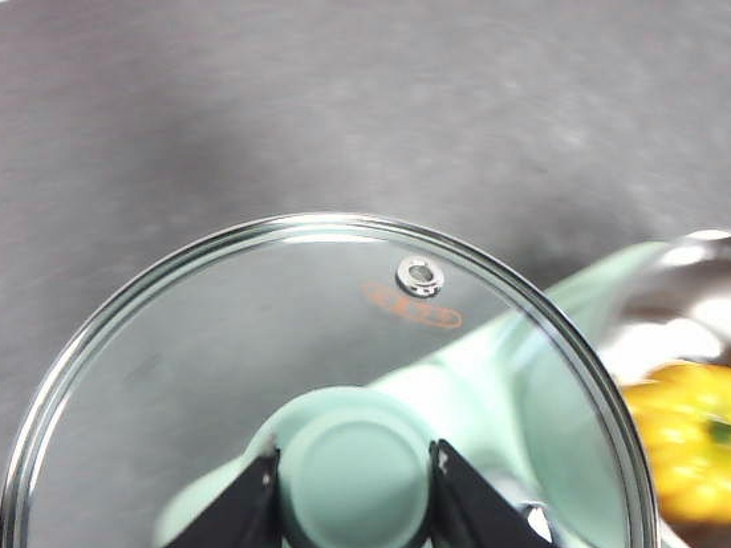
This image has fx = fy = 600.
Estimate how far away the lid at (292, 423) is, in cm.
15.0
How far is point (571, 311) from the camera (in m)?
0.326
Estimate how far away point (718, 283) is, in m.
0.280
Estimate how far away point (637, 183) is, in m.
0.444
